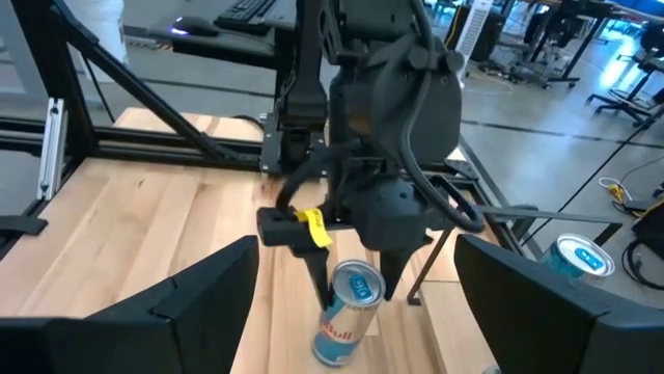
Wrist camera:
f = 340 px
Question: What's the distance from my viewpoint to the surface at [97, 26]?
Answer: 2.12 metres.

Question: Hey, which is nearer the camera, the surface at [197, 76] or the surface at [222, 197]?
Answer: The surface at [222, 197].

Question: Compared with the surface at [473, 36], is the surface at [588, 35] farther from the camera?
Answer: Yes.

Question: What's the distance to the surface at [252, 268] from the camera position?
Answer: 0.10 metres.

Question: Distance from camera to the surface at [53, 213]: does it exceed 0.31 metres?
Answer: Yes.

